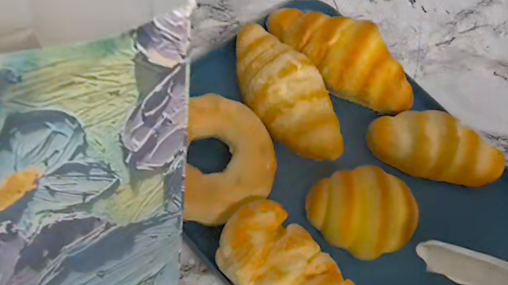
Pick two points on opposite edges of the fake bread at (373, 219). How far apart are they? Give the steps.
Actual size ≈ 7.5 cm
Endpoints: (330, 176), (402, 248)
Apparent size = sqrt((402 - 330)^2 + (248 - 176)^2) = 102 px
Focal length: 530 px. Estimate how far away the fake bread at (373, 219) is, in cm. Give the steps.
Distance from the camera = focal length * actual size / apparent size = 530 * 7.5 / 102 = 39.0 cm
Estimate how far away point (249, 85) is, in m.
0.446
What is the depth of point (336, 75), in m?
0.472
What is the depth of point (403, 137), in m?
0.455
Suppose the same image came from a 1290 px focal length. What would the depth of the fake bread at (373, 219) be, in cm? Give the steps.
Distance from the camera = focal length * actual size / apparent size = 1290 * 7.5 / 102 = 94.9 cm
